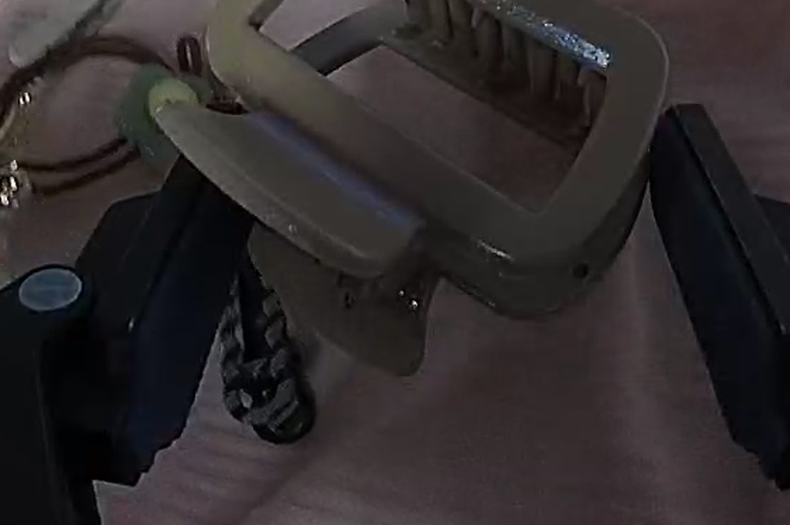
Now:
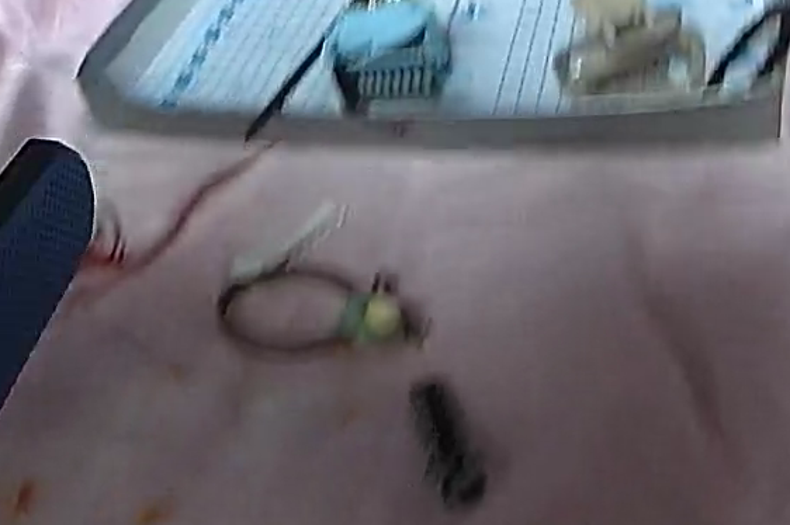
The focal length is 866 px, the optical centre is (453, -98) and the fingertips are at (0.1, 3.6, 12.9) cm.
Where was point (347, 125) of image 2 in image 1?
out of view
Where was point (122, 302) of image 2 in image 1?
out of view
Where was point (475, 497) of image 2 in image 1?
[299, 421]
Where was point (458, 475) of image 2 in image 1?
[268, 393]
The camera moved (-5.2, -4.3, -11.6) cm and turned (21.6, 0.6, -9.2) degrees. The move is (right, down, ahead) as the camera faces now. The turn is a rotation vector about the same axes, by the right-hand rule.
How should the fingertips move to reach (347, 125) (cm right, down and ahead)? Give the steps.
Match in image 1: out of view, so can't triangulate
Depth by eye ≈ 36.2 cm
Right of the camera ≈ -4.6 cm
Down from the camera ≈ 9.6 cm
Offset = (right, down, depth) - fingertips = (-4.6, 9.6, 36.2) - (0.1, 3.6, 12.9) = (-4.7, 6.0, 23.3) cm
Between the fingers? no
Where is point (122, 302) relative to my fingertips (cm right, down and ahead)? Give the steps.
Match in image 1: out of view, so can't triangulate
Depth by eye ≈ 30.1 cm
Right of the camera ≈ -13.2 cm
Down from the camera ≈ 16.0 cm
Offset = (right, down, depth) - fingertips = (-13.2, 16.0, 30.1) - (0.1, 3.6, 12.9) = (-13.3, 12.4, 17.2) cm
Between the fingers? no
